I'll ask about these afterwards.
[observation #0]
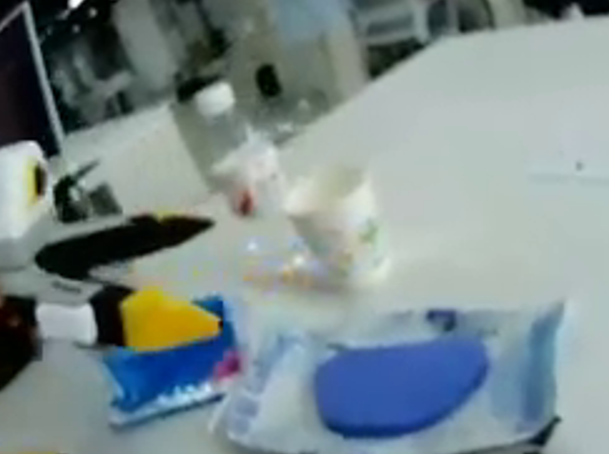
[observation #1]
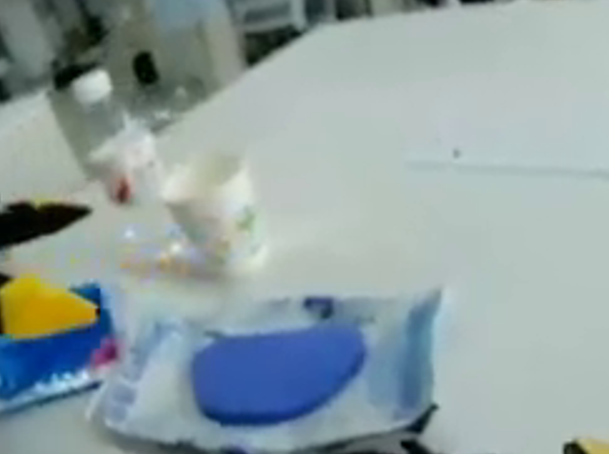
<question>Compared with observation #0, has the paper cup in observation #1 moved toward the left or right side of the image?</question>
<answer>left</answer>
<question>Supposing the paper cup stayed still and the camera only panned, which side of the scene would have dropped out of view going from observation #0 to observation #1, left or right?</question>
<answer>left</answer>
